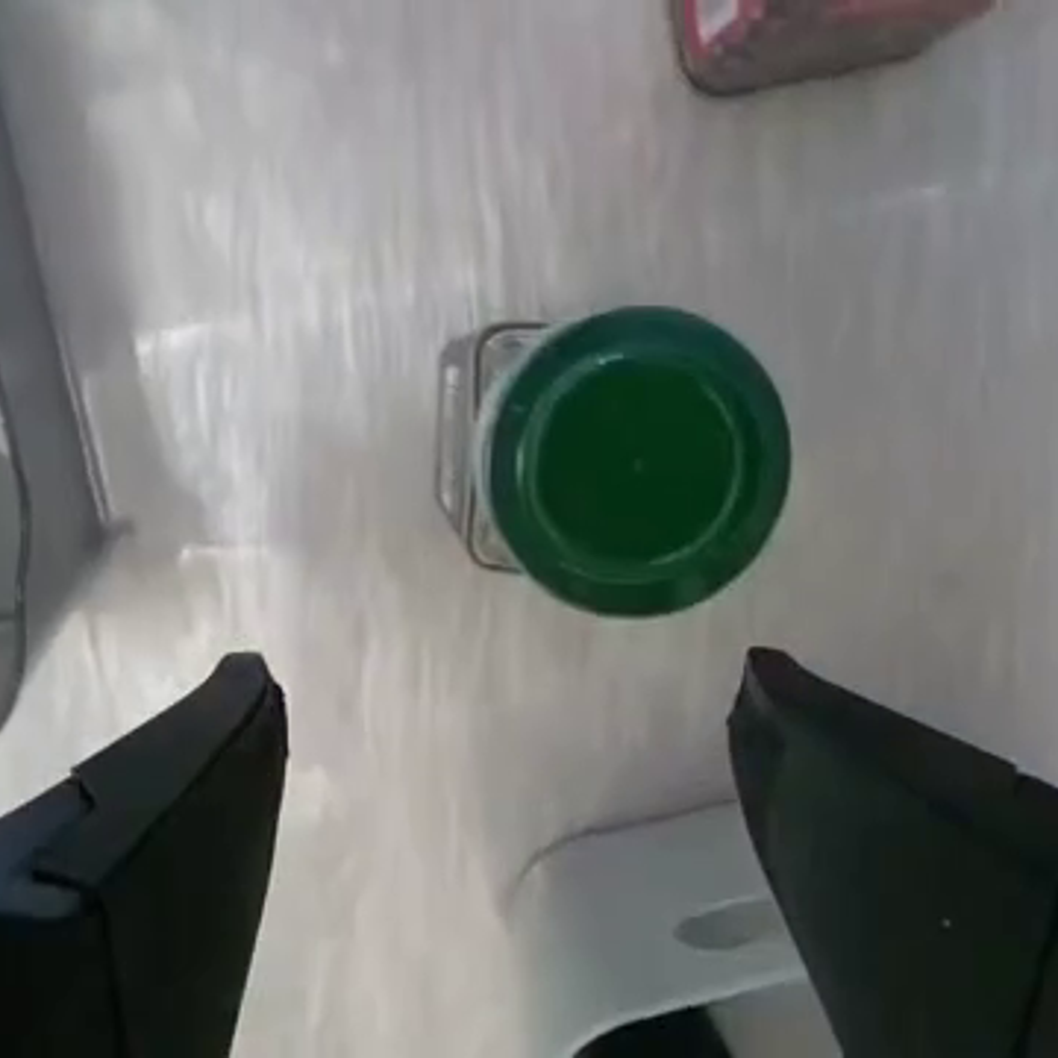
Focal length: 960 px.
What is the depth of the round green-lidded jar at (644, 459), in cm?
13.0
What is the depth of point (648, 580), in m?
0.128
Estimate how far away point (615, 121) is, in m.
0.225
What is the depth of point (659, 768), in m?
0.252
